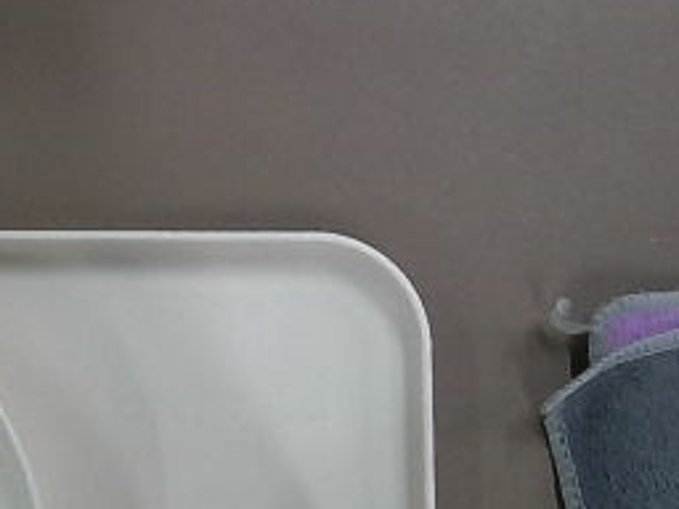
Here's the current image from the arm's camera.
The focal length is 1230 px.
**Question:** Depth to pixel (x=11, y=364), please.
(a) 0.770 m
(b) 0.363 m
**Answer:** (b)

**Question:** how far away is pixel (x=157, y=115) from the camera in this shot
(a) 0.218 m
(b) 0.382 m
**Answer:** (b)

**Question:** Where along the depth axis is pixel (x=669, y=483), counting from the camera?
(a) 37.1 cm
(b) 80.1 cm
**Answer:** (a)

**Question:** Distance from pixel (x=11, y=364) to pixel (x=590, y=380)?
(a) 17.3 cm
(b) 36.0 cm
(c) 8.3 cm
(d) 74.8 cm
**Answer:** (a)

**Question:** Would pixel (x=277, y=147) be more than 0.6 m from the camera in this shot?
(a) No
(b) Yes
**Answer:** (a)

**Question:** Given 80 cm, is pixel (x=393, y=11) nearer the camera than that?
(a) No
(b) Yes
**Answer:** (b)

